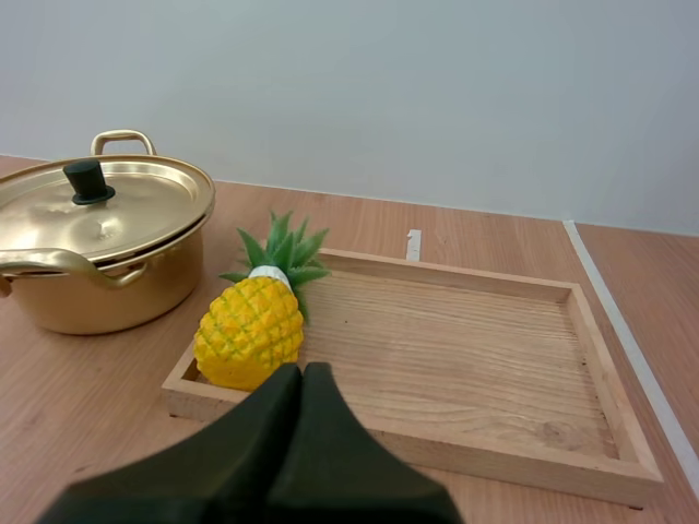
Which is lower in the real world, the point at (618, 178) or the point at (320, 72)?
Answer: The point at (618, 178) is lower.
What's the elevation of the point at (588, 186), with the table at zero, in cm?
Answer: Its height is 4.2 cm.
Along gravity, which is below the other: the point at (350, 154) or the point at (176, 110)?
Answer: The point at (350, 154) is lower.
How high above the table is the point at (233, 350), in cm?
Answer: It's 5.7 cm up.
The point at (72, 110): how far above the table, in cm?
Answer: It's 7.0 cm up.
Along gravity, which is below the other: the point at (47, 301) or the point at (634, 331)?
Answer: It's the point at (634, 331).
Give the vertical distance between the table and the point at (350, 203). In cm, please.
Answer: It's 0.0 cm up.
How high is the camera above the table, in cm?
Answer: The camera is at 22.0 cm.
